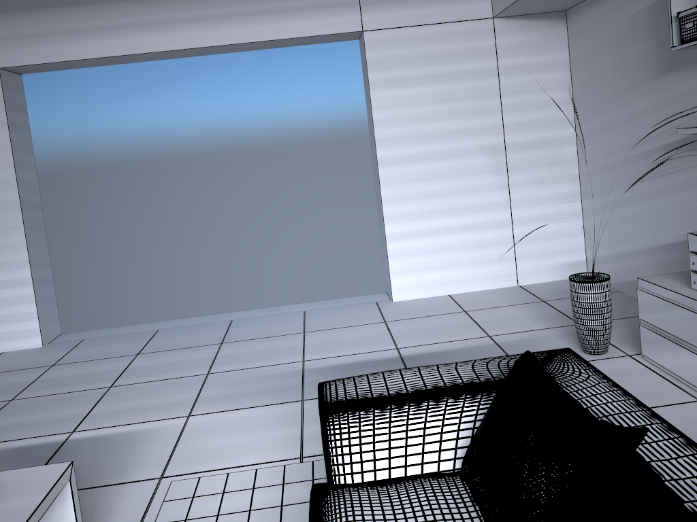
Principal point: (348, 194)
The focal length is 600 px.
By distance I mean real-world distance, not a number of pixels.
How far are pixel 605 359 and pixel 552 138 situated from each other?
217cm

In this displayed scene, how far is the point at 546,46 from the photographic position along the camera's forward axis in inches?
193

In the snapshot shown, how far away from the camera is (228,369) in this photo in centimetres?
381

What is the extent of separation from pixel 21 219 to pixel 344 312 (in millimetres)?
2655

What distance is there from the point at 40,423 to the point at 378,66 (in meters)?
3.36

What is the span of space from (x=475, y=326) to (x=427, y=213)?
1.14 m

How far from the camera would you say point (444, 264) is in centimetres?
498

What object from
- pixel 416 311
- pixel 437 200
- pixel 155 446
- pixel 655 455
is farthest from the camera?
pixel 437 200

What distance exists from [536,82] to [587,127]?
21.7 inches

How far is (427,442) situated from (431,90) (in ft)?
11.4

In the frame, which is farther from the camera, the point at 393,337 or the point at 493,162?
the point at 493,162

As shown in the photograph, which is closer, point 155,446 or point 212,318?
point 155,446

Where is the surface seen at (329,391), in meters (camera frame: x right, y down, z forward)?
(-0.06, 0.63, 1.91)

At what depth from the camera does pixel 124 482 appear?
2569 mm

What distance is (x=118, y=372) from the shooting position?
3.99m

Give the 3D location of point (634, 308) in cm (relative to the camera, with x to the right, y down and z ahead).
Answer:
(195, 78, 410)

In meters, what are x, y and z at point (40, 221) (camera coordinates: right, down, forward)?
(-2.58, 0.22, 5.02)

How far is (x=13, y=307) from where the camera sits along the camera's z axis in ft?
15.6

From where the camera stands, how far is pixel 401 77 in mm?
4843

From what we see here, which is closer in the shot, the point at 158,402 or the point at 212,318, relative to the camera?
the point at 158,402

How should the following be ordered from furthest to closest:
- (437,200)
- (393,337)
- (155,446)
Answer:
1. (437,200)
2. (393,337)
3. (155,446)

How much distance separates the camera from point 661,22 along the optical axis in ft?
11.9

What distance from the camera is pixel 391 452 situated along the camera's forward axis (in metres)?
1.82
